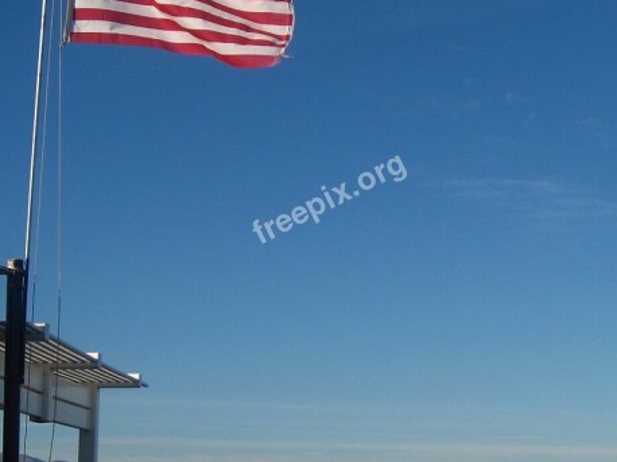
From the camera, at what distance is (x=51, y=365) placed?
16691mm

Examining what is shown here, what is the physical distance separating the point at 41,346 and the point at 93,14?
3.82 metres

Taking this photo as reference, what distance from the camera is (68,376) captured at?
58.1ft

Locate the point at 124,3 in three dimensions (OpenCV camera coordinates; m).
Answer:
(-1.95, -2.42, 14.34)

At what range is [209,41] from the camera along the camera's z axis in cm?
1451

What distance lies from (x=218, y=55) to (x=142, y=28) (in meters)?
0.86

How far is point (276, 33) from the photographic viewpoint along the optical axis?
1475 centimetres

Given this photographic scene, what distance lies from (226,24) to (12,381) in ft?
14.7

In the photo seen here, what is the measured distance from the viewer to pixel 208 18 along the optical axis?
47.8 ft

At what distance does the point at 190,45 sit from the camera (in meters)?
14.4

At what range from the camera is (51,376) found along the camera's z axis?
16.9m

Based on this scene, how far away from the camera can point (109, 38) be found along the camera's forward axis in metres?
14.2

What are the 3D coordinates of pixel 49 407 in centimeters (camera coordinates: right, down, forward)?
(-321, 219, 1677)

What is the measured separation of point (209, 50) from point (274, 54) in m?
0.71

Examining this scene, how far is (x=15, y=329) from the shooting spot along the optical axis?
12.8 m

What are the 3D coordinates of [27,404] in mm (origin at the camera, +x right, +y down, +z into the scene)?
(-3343, 2070, 16117)
